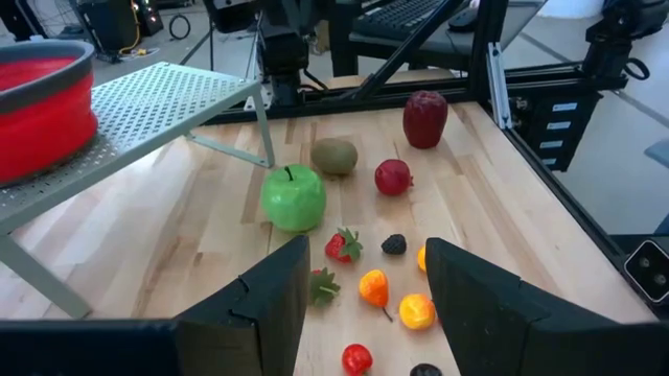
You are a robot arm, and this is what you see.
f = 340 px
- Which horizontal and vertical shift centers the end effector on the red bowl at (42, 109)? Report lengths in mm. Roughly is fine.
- Left 245 mm and up 26 mm
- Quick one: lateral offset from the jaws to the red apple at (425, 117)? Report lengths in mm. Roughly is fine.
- Right 117 mm
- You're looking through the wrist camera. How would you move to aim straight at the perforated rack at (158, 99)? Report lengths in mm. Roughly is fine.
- Left 234 mm and up 20 mm
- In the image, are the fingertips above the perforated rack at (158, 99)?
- Nope
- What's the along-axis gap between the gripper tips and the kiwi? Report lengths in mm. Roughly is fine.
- 365 mm
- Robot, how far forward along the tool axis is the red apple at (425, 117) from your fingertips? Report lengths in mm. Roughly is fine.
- 405 mm
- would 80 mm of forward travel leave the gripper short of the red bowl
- Yep
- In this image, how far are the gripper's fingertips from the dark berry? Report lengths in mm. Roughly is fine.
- 266 mm
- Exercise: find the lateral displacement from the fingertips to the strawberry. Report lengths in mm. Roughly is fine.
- Left 6 mm
